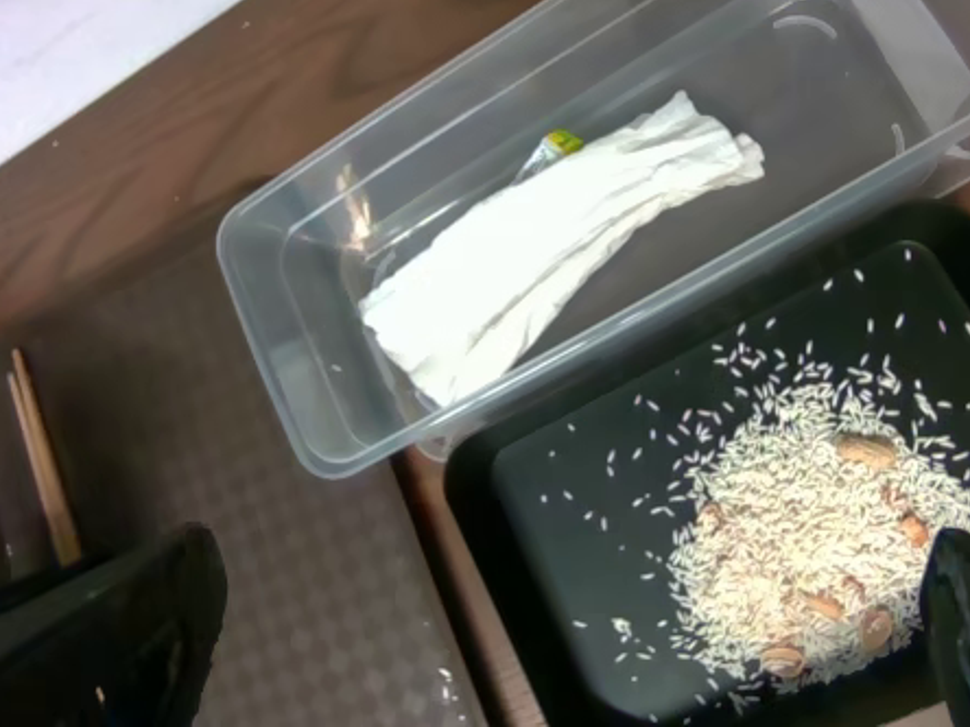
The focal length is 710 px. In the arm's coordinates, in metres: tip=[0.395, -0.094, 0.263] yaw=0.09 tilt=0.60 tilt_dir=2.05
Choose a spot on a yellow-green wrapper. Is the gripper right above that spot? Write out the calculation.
Yellow-green wrapper: at (564, 147)
Spot straight below the gripper: (705, 466)
Gap right in the picture: about -0.060 m
Gap up in the picture: about 0.154 m
Picture right, in the arm's axes = (cos(yaw), sin(yaw)) = (cos(0.09), sin(0.09)) = (0.996, 0.090)
Picture up, in the arm's axes = (-sin(yaw), cos(yaw)) = (-0.090, 0.996)
Move = gap right * picture right + gap up * picture up = -0.060 * (0.996, 0.090) + 0.154 * (-0.090, 0.996) = (-0.074, 0.148) m
Goal = tip + move = (0.395, -0.094) + (-0.074, 0.148) = (0.321, 0.054) m
Distance to move = sqrt((-0.074)^2 + 0.148^2) = 0.165 m
Lined up (within 0.02 m)? 0.165 >= 0.02, so no
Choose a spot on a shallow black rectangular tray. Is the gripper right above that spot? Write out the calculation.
Shallow black rectangular tray: at (549, 531)
Spot straight below the gripper: (705, 466)
Gap right in the picture: about -0.080 m
Gap up in the picture: about -0.035 m
Picture right, in the arm's axes = (cos(yaw), sin(yaw)) = (cos(0.09), sin(0.09)) = (0.996, 0.090)
Picture up, in the arm's axes = (-sin(yaw), cos(yaw)) = (-0.090, 0.996)
Move = gap right * picture right + gap up * picture up = -0.080 * (0.996, 0.090) + (-0.035) * (-0.090, 0.996) = (-0.077, -0.042) m
Goal = tip + move = (0.395, -0.094) + (-0.077, -0.042) = (0.318, -0.136) m
Distance to move = sqrt((-0.077)^2 + (-0.042)^2) = 0.088 m
Lined up (within 0.02 m)? 0.088 >= 0.02, so no
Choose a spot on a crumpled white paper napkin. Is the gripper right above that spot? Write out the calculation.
Crumpled white paper napkin: at (529, 247)
Spot straight below the gripper: (705, 466)
Gap right in the picture: about -0.078 m
Gap up in the picture: about 0.104 m
Picture right, in the arm's axes = (cos(yaw), sin(yaw)) = (cos(0.09), sin(0.09)) = (0.996, 0.090)
Picture up, in the arm's axes = (-sin(yaw), cos(yaw)) = (-0.090, 0.996)
Move = gap right * picture right + gap up * picture up = -0.078 * (0.996, 0.090) + 0.104 * (-0.090, 0.996) = (-0.087, 0.097) m
Goal = tip + move = (0.395, -0.094) + (-0.087, 0.097) = (0.308, 0.003) m
Distance to move = sqrt((-0.087)^2 + 0.097^2) = 0.130 m
Lined up (within 0.02 m)? 0.130 >= 0.02, so no
